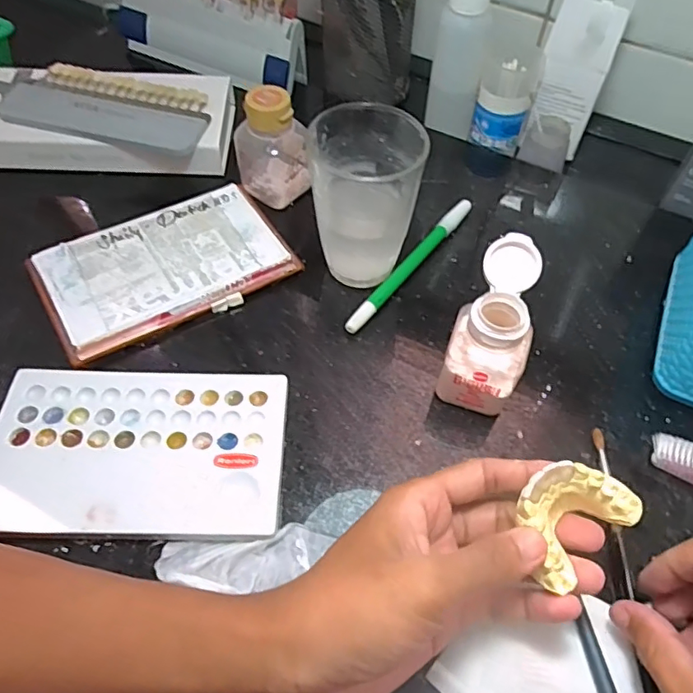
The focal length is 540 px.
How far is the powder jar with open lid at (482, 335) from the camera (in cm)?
30.1
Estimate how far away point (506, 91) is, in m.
0.419
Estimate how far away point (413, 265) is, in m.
0.365
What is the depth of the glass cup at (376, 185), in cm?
33.8
